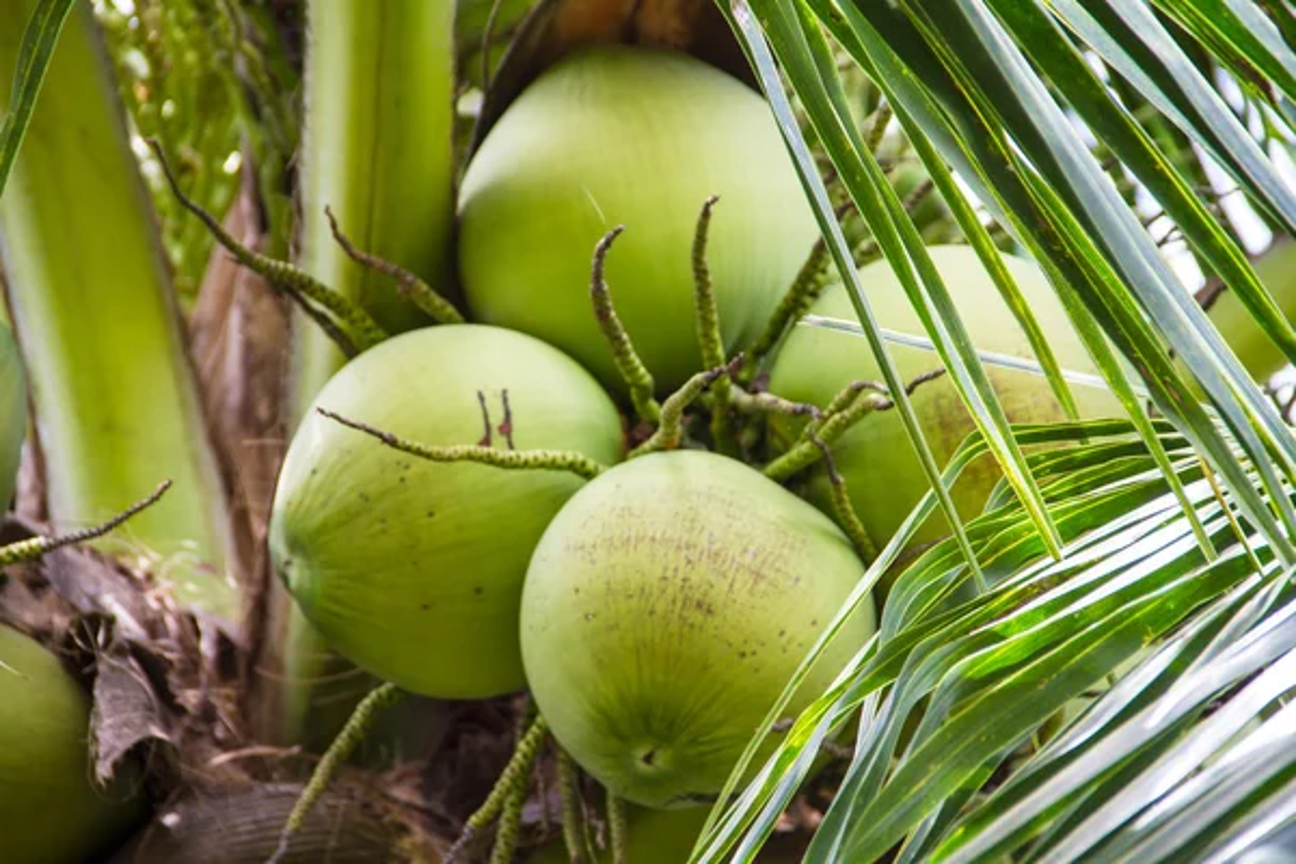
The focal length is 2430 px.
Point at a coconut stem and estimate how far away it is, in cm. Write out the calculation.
Position in the image: (482, 452)
Opposite edges: (316, 409), (601, 471)
Span in the image = √((601 - 316)² + (471 - 409)²) = 292 px
Real span ≈ 16.0 cm
Distance = focal length × real span / span in the image = 2430 × 16.0 / 292 = 133.2 cm
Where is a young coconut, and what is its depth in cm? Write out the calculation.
Position in the image: (422, 515)
Opposite edges: (361, 666), (508, 333)
Span in the image = √((508 - 361)² + (666 - 333)²) = 364 px
Real span ≈ 20.3 cm
Distance = focal length × real span / span in the image = 2430 × 20.3 / 364 = 135.5 cm
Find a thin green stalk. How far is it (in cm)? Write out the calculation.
Position in the image: (621, 335)
Opposite edges: (595, 247), (646, 422)
Span in the image = √((646 - 595)² + (422 - 247)²) = 182 px
Real span ≈ 10.1 cm
Distance = focal length × real span / span in the image = 2430 × 10.1 / 182 = 134.9 cm
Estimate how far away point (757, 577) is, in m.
1.276
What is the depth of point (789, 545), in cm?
129.5
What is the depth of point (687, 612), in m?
1.260
